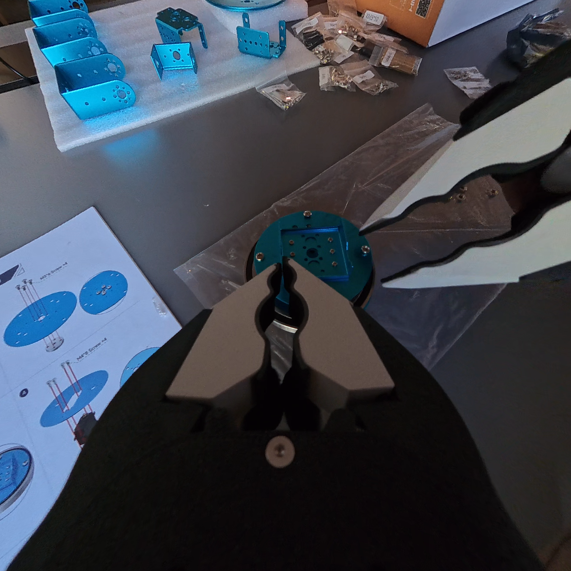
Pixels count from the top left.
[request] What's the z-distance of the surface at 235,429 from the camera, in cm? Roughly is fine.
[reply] Roughly 6cm.
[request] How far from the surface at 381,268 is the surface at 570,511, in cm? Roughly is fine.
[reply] Somewhere around 17cm.
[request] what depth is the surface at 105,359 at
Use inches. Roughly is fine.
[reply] It's about 7in away.
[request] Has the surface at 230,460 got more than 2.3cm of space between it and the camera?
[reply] yes
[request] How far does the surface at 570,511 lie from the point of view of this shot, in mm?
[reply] Somewhere near 130mm.
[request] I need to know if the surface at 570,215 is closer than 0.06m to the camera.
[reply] no
